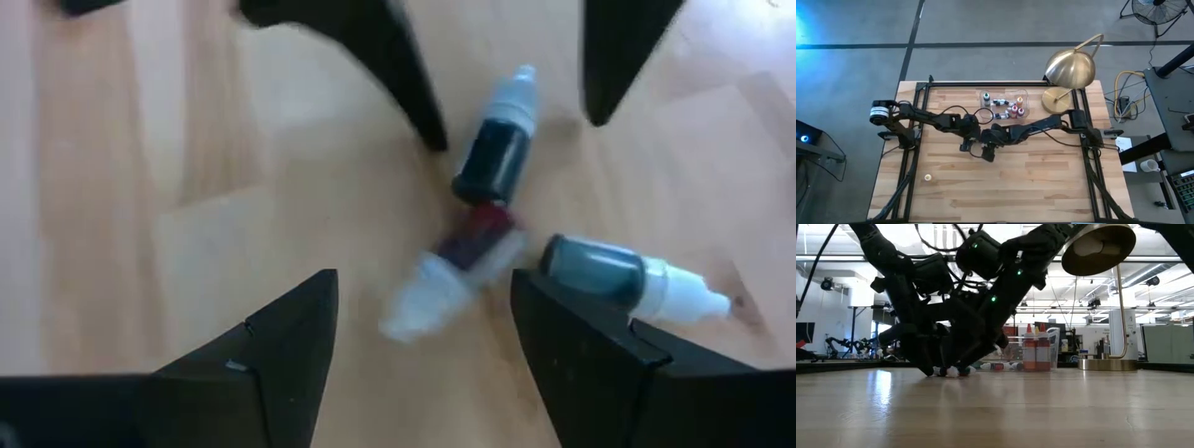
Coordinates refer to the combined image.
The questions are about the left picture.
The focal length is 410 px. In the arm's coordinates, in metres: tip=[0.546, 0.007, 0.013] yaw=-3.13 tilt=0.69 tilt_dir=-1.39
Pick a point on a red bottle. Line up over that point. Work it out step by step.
Red bottle: at (467, 254)
Where the gripper would land: (436, 293)
Error right in the image: about 0.009 m
Error up in the image: about 0.010 m
Image right, in the arm's axes = (cos(yaw), sin(yaw)) = (cos(-3.13), sin(-3.13)) = (-1.000, -0.012)
Image up, in the arm's axes = (-sin(yaw), cos(yaw)) = (0.012, -1.000)
Move = error right * image right + error up * image up = 0.009 * (-1.000, -0.012) + 0.010 * (0.012, -1.000) = (-0.009, -0.010) m
New position = tip + move = (0.546, 0.007) + (-0.009, -0.010) = (0.537, -0.003) m
Distance to move = sqrt((-0.009)^2 + (-0.010)^2) = 0.013 m
Lined up to begin with (within 0.02 m)? 0.013 < 0.02, so yes
